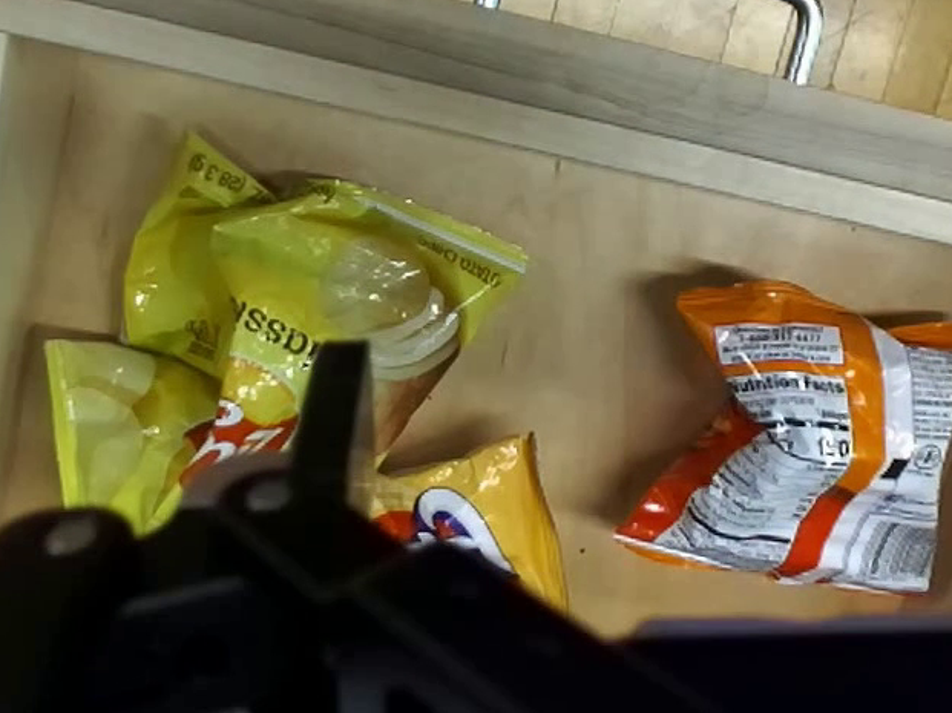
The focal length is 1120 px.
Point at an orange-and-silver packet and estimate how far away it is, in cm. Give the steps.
Location: (819, 450)
Opposite edges: (769, 573), (823, 301)
Size in pixels = sqrt((823 - 769)**2 + (573 - 301)**2) = 277 px
Physical size ~ 9.5 cm
Depth = focal length * physical size / size in pixels = 1120 * 9.5 / 277 = 38.4 cm
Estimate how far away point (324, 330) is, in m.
0.344
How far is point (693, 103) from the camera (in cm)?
27.5
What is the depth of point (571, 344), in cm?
40.2
